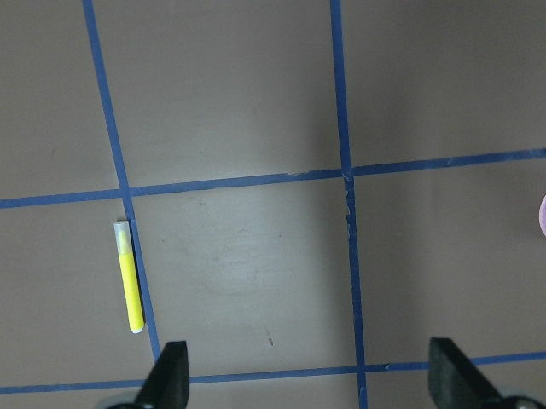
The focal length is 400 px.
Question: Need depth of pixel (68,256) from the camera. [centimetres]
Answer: 45.2

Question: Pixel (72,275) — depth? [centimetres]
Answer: 45.7

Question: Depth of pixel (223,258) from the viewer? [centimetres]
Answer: 44.6

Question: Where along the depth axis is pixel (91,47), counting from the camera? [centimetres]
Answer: 39.9

